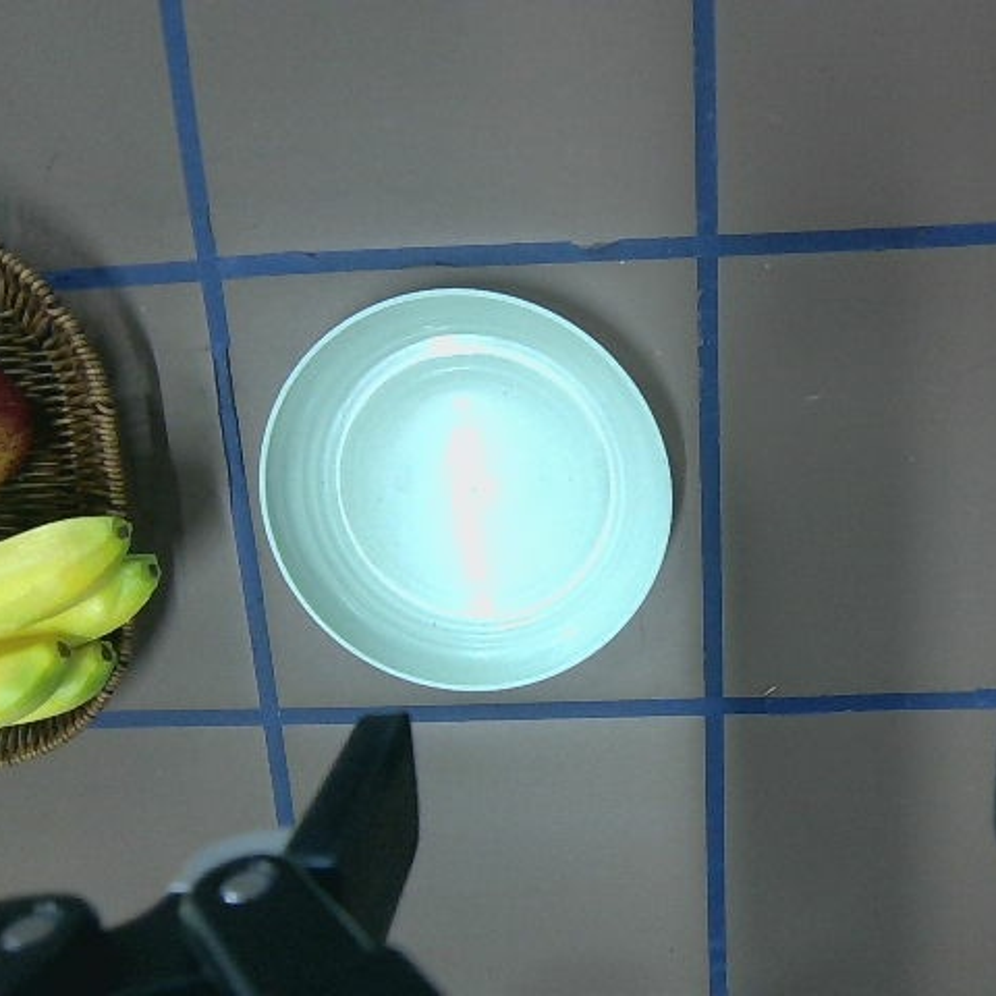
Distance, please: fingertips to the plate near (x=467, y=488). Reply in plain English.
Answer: The plate sits 0.337 metres from the gripper's fingertips.
